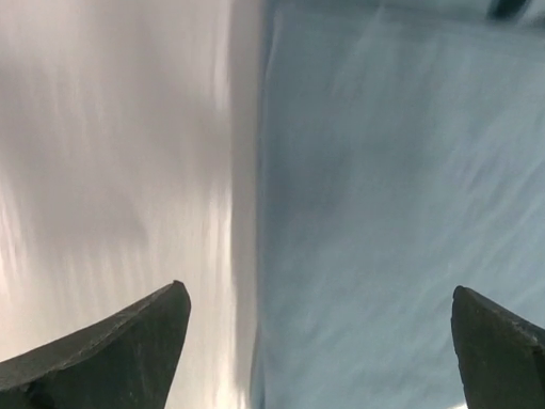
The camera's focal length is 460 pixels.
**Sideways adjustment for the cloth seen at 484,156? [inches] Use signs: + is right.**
3.1

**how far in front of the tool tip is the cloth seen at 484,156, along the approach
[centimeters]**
9.0

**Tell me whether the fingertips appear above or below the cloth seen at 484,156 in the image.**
below

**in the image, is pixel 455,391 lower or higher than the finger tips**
lower

